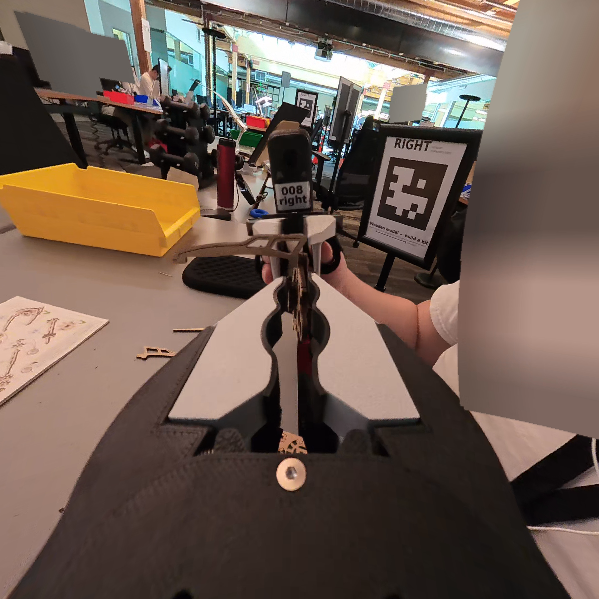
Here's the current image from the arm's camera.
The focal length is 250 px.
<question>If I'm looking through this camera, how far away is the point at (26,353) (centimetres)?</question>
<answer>approximately 29.3 centimetres</answer>
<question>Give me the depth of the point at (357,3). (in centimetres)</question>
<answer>approximately 416.3 centimetres</answer>
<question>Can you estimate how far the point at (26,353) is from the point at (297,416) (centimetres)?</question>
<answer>approximately 32.4 centimetres</answer>
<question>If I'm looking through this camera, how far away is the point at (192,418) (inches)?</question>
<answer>approximately 2.5 inches</answer>
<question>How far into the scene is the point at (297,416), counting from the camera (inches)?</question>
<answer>approximately 11.5 inches</answer>
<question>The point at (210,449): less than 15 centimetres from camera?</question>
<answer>yes</answer>
